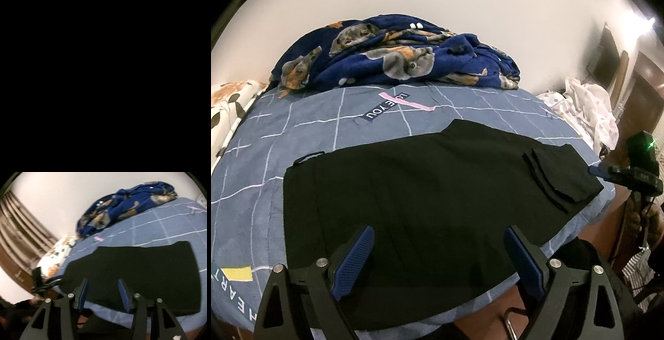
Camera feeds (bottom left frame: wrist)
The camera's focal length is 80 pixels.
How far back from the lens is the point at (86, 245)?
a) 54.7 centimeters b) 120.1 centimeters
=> a
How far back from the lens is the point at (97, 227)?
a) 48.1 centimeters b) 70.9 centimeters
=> a
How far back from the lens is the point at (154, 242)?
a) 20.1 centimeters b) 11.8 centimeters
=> a
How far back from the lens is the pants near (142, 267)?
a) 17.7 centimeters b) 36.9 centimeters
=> a
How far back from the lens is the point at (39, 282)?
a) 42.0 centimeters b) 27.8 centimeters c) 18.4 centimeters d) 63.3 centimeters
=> b
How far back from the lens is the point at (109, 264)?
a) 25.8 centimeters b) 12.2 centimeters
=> a
